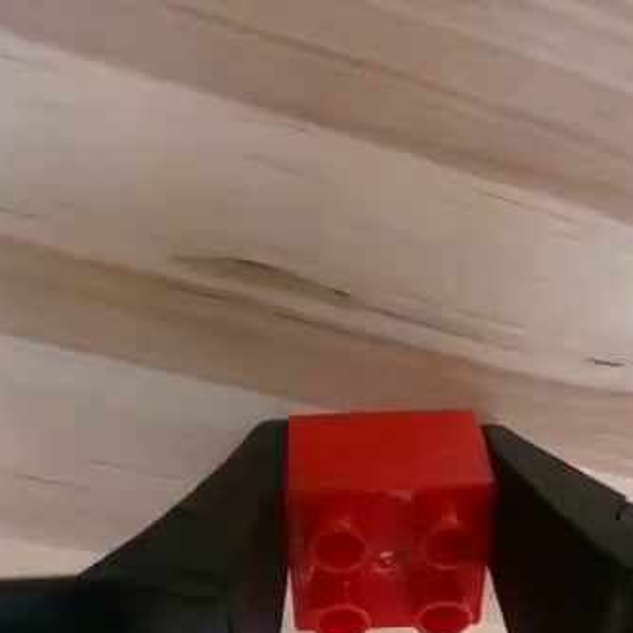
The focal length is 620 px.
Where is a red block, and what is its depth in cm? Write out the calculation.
Position in the image: (389, 521)
Endpoints: (386, 412), (394, 627)
Size in the image = sqrt((394 - 386)^2 + (627 - 412)^2) = 215 px
Physical size: about 3.3 cm
Distance = focal length * physical size / size in the image = 620 * 3.3 / 215 = 9.5 cm
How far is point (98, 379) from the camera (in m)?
0.104
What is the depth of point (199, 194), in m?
0.091
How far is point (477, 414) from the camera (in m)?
0.112
